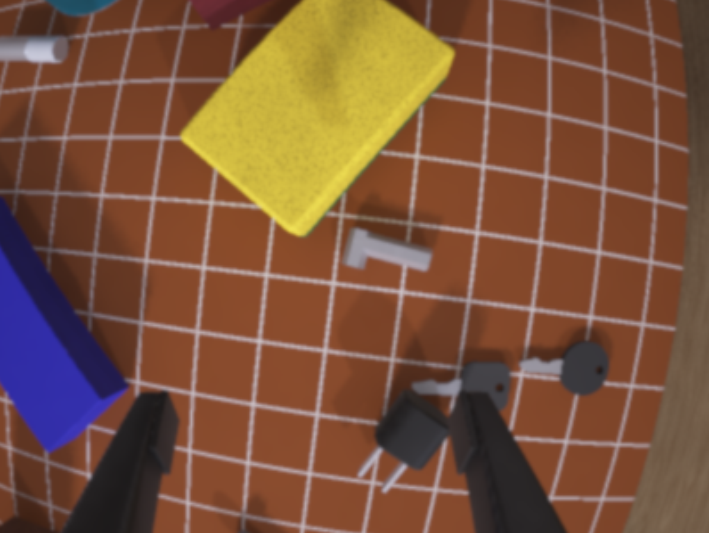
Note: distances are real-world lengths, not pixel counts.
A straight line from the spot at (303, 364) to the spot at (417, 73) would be 5.1 in long.
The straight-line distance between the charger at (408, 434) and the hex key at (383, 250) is 2.9 in.
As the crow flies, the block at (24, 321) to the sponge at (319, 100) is 6.4 in.
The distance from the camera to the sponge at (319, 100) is 6.9 in.
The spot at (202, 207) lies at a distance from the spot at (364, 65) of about 3.7 in.
